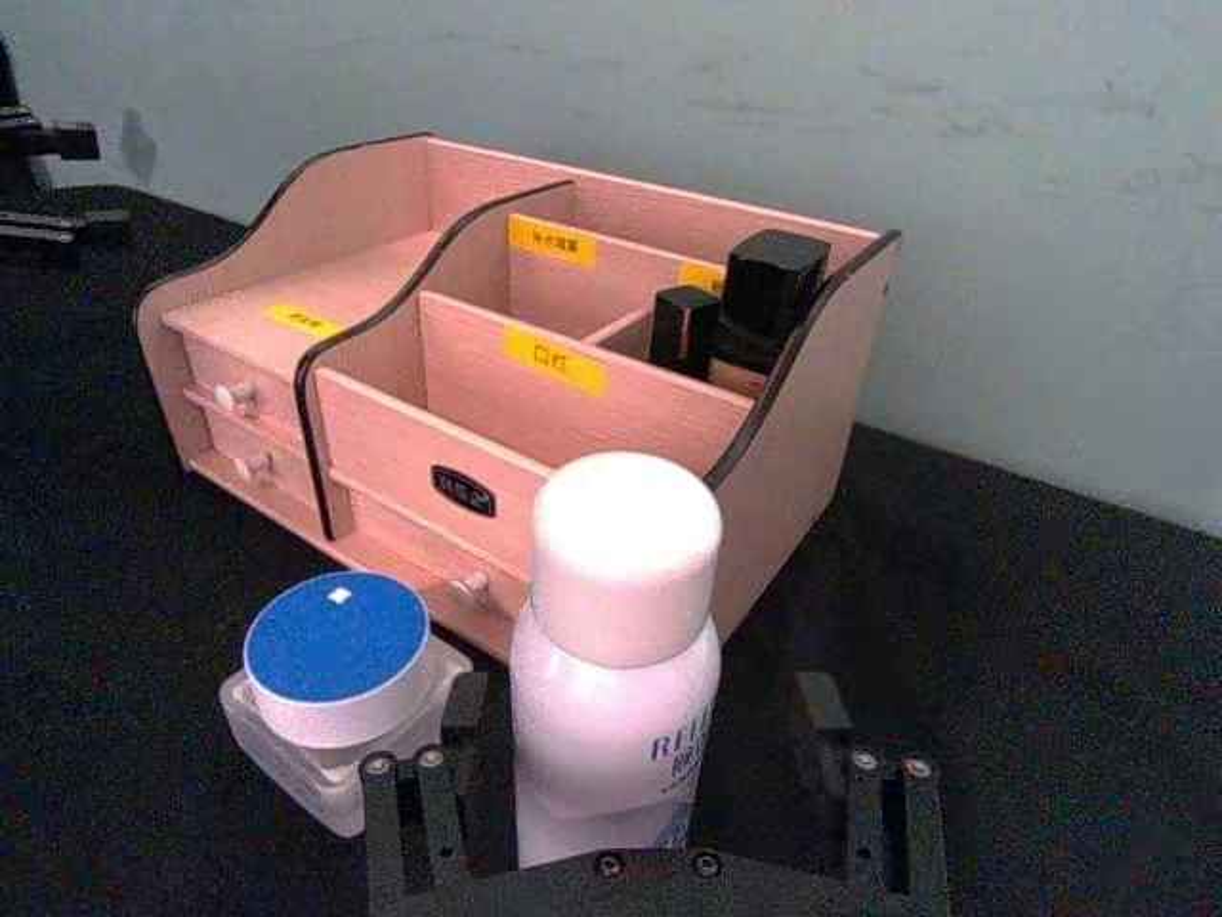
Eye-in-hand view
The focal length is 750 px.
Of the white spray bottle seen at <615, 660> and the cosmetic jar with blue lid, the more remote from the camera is the cosmetic jar with blue lid.
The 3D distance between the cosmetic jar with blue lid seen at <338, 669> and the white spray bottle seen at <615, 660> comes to 113 mm.
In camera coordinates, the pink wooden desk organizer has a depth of 326 mm.
